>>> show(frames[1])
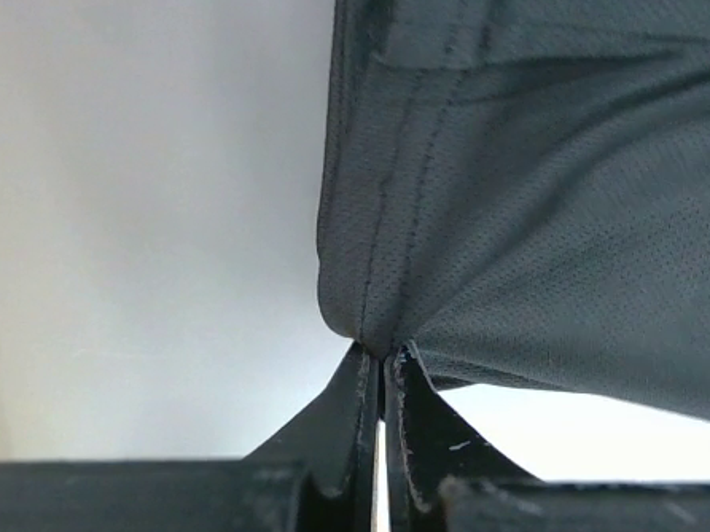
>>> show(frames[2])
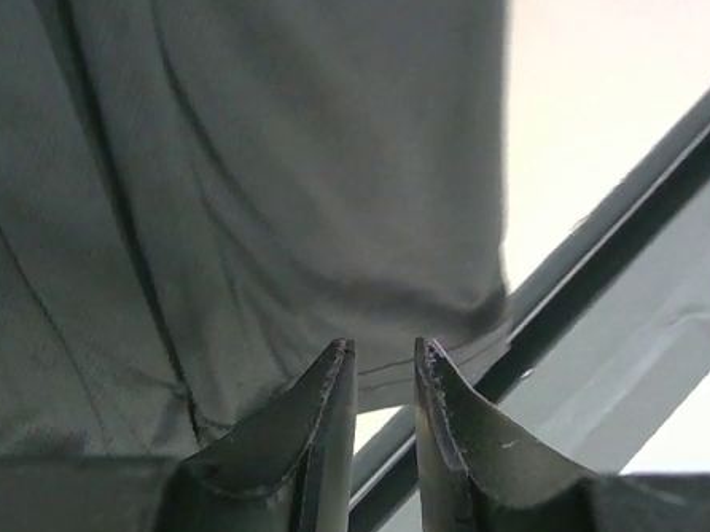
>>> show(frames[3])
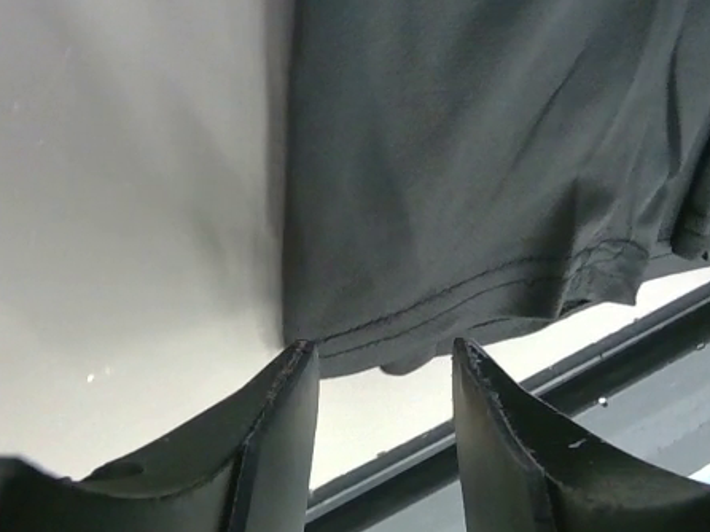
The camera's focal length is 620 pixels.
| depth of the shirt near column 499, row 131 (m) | 0.153 |
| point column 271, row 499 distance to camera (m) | 0.092 |
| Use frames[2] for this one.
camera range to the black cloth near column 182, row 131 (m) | 0.151 |
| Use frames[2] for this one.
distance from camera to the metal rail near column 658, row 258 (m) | 0.263 |
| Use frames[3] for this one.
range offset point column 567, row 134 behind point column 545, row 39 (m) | 0.023 |
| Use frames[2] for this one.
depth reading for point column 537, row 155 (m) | 0.206 |
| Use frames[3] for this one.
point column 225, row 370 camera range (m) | 0.171 |
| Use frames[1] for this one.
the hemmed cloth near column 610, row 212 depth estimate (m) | 0.124 |
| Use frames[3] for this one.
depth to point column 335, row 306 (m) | 0.163 |
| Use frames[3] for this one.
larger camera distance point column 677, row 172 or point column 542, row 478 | point column 677, row 172 |
